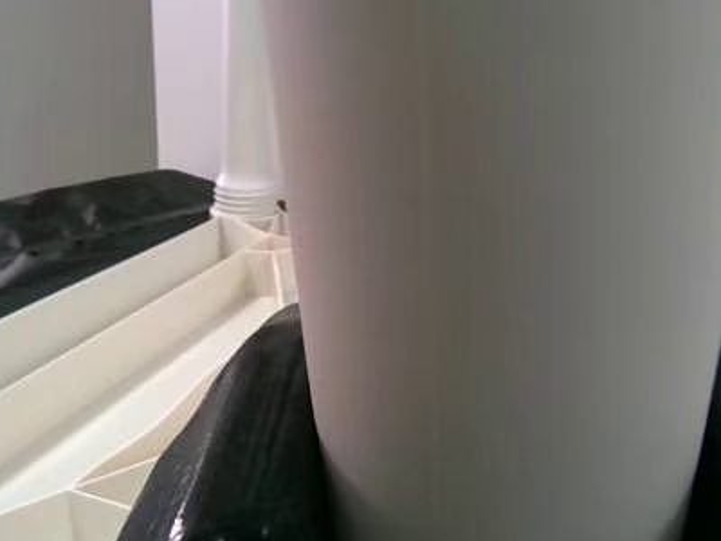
- Who's closer to the camera, the spot at (464, 453) or the spot at (109, 451)?
- the spot at (464, 453)
- Along the viewing direction, how far away is the spot at (60, 408)?
- 37.1 centimeters
- What's the range from the camera to the spot at (177, 213)?
- 70.2 centimeters
- Find the real distance, not the image one, between the spot at (298, 408) and the spot at (273, 267).
- 52.4 centimeters
- Is the spot at (11, 368) more distant from the camera than 98 centimeters? Return a boolean.
- false
- So how far away from us is the spot at (298, 408) in this picture?
- 6.6 centimeters
- How far is the spot at (273, 267) from where the picture was taken?
- 58.6 centimeters
- Distance between the spot at (11, 368) and the spot at (109, 451) please
- 8.7 centimeters
